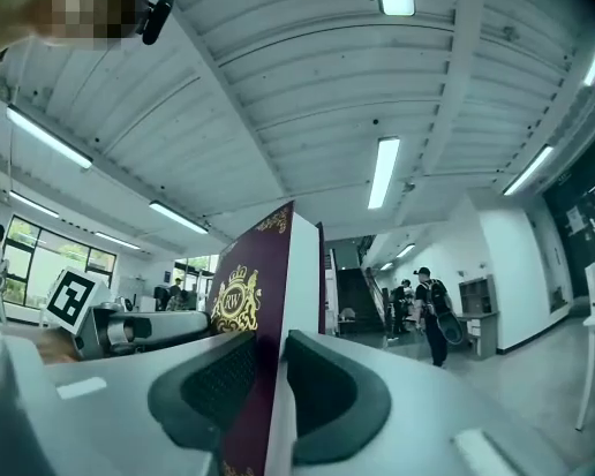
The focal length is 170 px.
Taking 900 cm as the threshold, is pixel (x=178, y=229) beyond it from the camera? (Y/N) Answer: N
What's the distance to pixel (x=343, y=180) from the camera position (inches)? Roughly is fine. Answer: 98 in
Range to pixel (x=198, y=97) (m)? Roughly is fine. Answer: 1.19 m
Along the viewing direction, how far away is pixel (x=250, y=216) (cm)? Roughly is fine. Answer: 329 cm
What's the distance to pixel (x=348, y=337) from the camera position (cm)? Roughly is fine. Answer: 398 cm
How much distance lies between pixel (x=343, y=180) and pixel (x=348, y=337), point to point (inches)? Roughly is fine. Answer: 145 in
